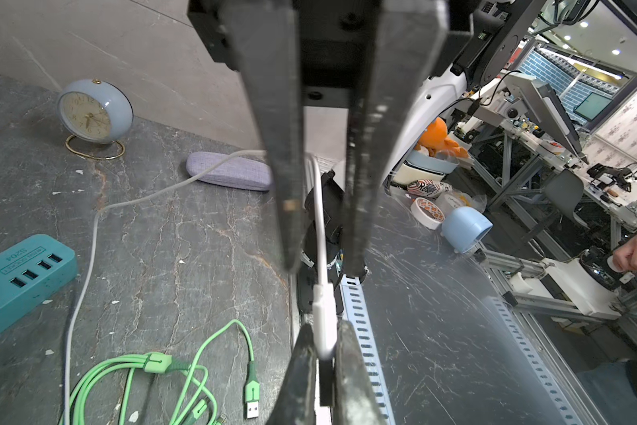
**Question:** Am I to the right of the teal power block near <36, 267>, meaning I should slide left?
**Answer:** Yes.

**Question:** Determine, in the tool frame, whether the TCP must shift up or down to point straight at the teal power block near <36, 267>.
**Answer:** In the tool frame, pointing straight at the teal power block near <36, 267> requires the gripper to move down.

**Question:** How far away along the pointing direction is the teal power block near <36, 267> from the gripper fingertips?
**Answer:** To be level with the teal power block near <36, 267>, the gripper must still advance 14.0 centimeters.

